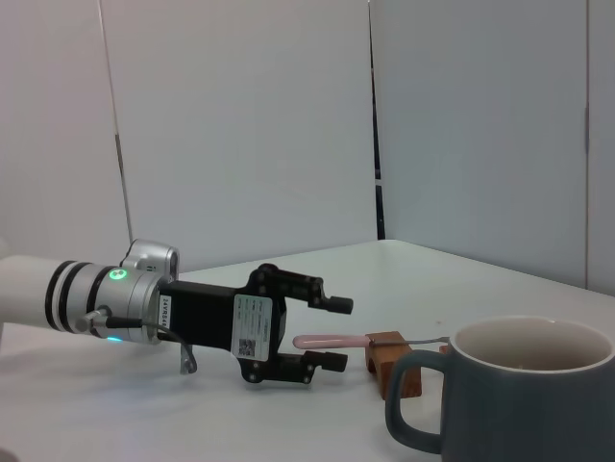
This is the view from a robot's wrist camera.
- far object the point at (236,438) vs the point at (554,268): the point at (554,268)
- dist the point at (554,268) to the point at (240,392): 43.1 cm
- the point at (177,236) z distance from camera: 86.0 cm
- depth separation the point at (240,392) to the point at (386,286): 26.6 cm
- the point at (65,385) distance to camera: 49.9 cm
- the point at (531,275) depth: 73.6 cm
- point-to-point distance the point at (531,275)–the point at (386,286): 18.3 cm
